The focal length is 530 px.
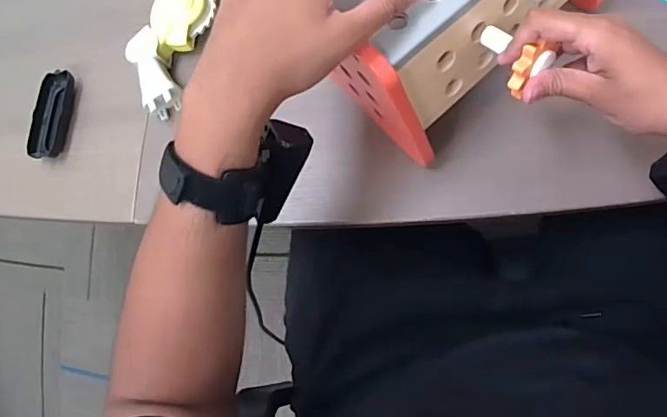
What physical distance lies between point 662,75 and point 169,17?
0.497 m

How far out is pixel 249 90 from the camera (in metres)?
0.304

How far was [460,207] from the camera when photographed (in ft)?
1.534

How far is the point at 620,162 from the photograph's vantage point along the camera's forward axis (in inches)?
16.95

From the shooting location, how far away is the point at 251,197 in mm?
334

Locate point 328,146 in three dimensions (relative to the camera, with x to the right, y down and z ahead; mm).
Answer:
(-5, -59, 507)

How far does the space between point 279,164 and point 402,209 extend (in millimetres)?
159

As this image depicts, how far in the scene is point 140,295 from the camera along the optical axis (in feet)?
1.088

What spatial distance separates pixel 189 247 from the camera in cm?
32.3

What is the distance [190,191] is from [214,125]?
42 millimetres

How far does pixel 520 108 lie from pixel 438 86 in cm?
12.2

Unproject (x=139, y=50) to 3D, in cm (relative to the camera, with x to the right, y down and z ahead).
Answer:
(-22.2, -16.6, 55.0)

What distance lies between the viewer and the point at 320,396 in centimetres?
47.8

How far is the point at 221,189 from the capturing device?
316mm

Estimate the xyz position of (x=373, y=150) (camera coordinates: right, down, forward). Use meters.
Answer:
(0.037, -0.055, 0.502)

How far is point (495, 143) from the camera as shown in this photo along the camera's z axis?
47.0 cm
